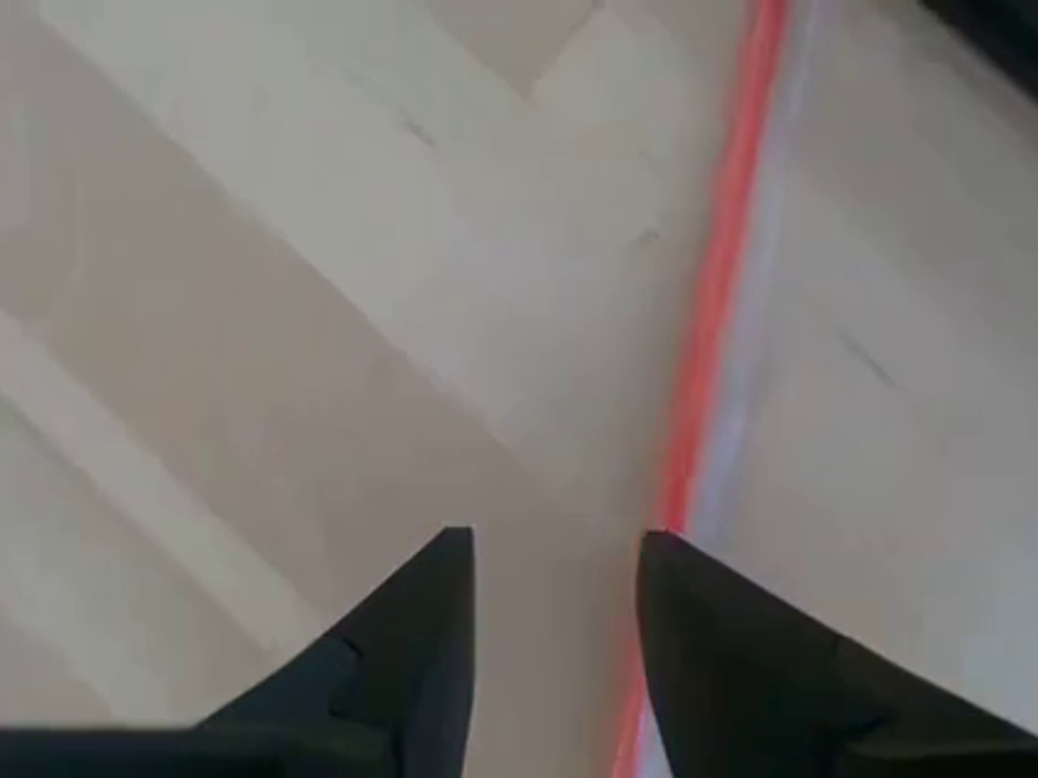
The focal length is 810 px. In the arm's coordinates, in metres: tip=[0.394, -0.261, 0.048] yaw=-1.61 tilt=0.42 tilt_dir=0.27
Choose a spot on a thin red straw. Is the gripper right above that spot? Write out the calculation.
Thin red straw: at (711, 374)
Spot straight below the gripper: (565, 560)
Error right in the picture ≈ 0.024 m
Error up in the picture ≈ 0.030 m
Picture right, in the arm's axes = (cos(yaw), sin(yaw)) = (cos(-1.61), sin(-1.61)) = (-0.039, -0.999)
Picture up, in the arm's axes = (-sin(yaw), cos(yaw)) = (0.999, -0.039)
Move = error right * picture right + error up * picture up = 0.024 * (-0.039, -0.999) + 0.030 * (0.999, -0.039) = (0.029, -0.025) m
Target = tip + move = (0.394, -0.261) + (0.029, -0.025) = (0.423, -0.286) m
Length of the move = sqrt(0.029^2 + (-0.025)^2) = 0.038 m
Lined up (within 0.02 m)? 0.038 >= 0.02, so no
